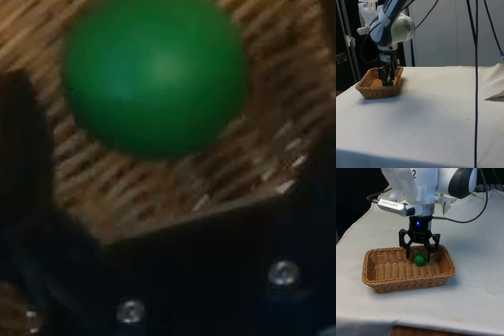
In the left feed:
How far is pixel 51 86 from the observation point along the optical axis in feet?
0.92

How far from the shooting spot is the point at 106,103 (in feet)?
0.79

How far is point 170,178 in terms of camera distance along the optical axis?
28.6 cm

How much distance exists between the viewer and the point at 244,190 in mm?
272

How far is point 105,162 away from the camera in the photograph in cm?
29.1

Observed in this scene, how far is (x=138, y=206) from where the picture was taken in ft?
0.95

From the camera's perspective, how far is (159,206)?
286 mm
